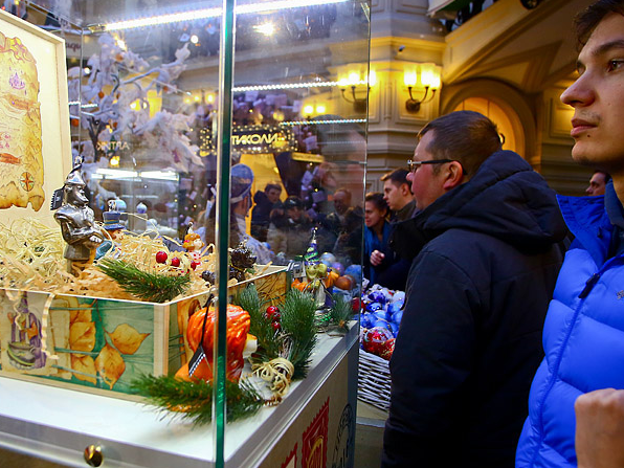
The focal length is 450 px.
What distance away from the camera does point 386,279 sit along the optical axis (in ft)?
8.57

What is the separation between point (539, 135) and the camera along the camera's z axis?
6.18 meters

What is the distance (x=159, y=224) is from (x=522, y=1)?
4564 millimetres

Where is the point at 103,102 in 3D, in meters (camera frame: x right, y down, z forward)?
(-0.74, -0.47, 1.58)

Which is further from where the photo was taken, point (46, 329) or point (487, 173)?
point (487, 173)

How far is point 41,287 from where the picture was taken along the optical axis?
0.83m

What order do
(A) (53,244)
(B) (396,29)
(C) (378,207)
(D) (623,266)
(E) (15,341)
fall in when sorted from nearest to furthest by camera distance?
(D) (623,266) < (E) (15,341) < (A) (53,244) < (C) (378,207) < (B) (396,29)

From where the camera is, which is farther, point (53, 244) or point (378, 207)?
point (378, 207)

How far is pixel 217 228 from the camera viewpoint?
0.51 m

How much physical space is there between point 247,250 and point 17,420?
1.67ft

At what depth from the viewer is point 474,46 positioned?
506cm

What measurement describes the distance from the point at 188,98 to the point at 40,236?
567 mm

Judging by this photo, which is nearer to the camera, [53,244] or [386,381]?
[53,244]

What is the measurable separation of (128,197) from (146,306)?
3.09 ft

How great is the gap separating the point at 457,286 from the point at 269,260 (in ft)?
1.56

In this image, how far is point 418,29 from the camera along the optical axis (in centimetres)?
533

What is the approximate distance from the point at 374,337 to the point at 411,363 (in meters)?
0.64

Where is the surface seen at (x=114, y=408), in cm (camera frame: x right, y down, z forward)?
(-29, 26, 65)

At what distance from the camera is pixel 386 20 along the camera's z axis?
5.24 m

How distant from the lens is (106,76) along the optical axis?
157cm

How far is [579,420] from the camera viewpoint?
49 cm

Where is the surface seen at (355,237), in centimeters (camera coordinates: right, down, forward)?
(14, 1, 152)

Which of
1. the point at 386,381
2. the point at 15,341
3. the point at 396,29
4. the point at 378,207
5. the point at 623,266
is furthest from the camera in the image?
the point at 396,29
